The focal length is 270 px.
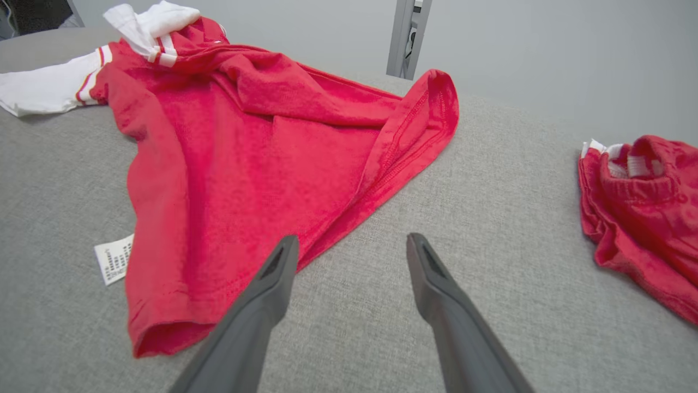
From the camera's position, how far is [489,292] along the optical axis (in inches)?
5.66

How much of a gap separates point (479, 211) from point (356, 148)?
0.328 ft

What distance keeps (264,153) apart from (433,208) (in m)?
0.13

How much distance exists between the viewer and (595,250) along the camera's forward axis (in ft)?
0.56

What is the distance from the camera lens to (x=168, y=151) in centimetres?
17.0

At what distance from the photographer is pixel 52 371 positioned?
111mm

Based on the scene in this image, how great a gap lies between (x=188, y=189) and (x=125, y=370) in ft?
0.30

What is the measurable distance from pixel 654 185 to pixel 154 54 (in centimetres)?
36.8

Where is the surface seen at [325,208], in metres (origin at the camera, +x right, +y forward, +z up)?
(-0.015, 0.172, -0.008)

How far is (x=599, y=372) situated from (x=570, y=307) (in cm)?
3.1

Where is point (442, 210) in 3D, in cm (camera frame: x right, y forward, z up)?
(6.2, 18.0, -0.9)

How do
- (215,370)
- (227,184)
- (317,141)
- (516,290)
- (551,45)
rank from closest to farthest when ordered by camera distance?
(215,370)
(516,290)
(227,184)
(317,141)
(551,45)

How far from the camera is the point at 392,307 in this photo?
0.14 meters

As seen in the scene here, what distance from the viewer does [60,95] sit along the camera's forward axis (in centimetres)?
24.2

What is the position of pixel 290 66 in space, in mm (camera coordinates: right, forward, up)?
(-50, 232, 112)

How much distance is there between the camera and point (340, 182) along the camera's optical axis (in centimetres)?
18.7

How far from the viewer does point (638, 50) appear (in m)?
0.46

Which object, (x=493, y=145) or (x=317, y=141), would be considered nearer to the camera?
(x=317, y=141)

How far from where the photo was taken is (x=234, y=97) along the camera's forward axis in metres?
0.24

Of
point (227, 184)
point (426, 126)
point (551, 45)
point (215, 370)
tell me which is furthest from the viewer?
point (551, 45)

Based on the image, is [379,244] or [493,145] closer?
[379,244]
